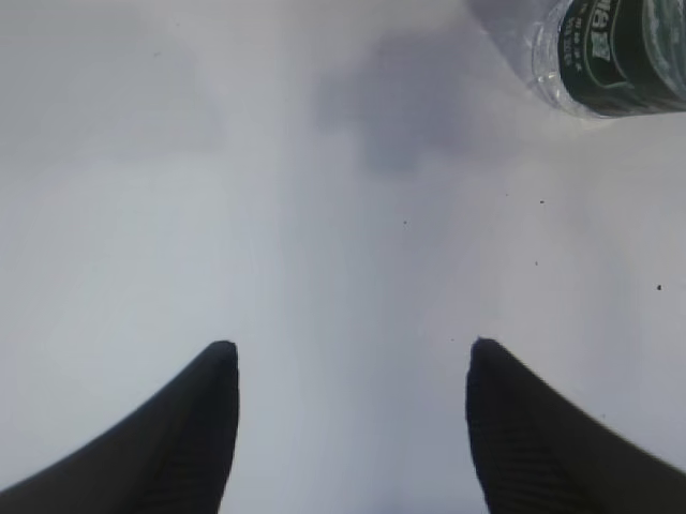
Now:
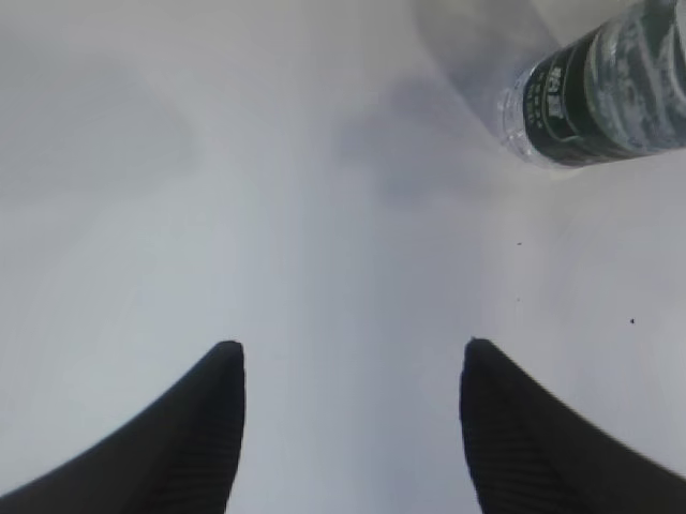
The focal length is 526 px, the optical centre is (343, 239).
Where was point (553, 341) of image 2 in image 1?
[572, 306]
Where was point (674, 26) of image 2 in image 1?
out of view
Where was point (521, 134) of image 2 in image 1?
[553, 76]
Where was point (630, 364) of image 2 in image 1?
[652, 330]
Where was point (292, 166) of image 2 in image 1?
[288, 113]
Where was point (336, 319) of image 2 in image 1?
[337, 285]
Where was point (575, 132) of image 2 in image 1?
[623, 77]
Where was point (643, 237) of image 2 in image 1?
[678, 194]
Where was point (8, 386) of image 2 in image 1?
out of view
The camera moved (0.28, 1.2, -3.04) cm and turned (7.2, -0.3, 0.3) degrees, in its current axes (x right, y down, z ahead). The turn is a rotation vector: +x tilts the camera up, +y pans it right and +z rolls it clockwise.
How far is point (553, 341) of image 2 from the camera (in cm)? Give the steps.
In image 1: (572, 306)
Lens distortion: small
Corrected for the turn = (572, 306) rotated by (-7.2, 0.3, -0.3) degrees = (581, 374)
Parallax in y = 374 − 341 = 33 px
Pixels from centre = 374 − 239 = 135 px
Depth = (focal length × move down − pixels from centre × move ahead) ÷ parallax = (526 × 1.2 − 135 × (-3.04)) ÷ 33 = (631.2 − (-410.4)) ÷ 33 = 1041.6 ÷ 33 = 31.6 cm
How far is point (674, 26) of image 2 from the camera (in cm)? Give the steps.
In image 1: out of view, so can't triangulate
Estimated depth ≈ 17.6 cm
